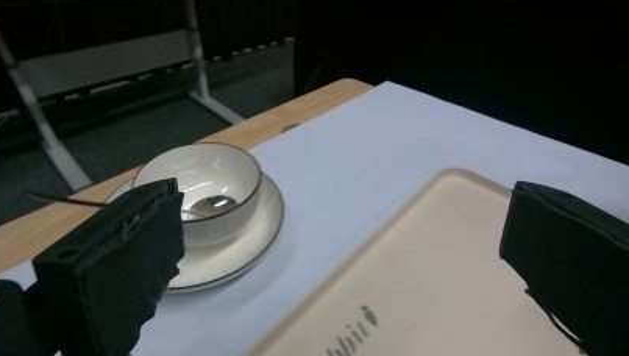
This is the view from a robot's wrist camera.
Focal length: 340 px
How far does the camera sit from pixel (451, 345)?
Roughly 27.0 cm from the viewpoint.
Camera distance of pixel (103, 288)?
Approximately 6.1 cm.
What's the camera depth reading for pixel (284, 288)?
Close to 30.6 cm.
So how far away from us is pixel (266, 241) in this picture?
Close to 31.7 cm.
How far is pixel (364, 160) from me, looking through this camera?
I'd estimate 47.2 cm.
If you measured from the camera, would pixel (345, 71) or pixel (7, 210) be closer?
Pixel (7, 210) sits closer.
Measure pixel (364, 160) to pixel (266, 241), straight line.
Roughly 21.0 cm in a straight line.
